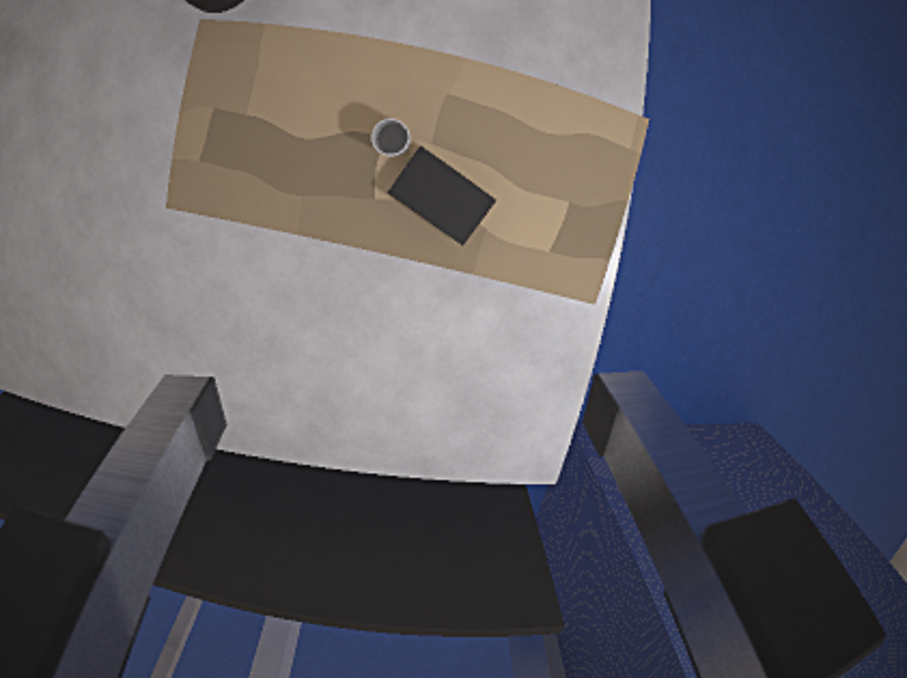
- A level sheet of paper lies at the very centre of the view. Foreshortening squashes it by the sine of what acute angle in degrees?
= 67
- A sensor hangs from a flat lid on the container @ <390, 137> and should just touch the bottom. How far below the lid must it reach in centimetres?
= 4.0
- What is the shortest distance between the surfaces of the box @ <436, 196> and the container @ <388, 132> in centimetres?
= 0.9
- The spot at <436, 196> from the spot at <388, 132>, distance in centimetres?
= 7.9
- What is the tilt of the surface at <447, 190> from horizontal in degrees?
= 0
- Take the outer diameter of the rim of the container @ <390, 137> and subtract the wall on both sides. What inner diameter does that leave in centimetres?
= 3.1
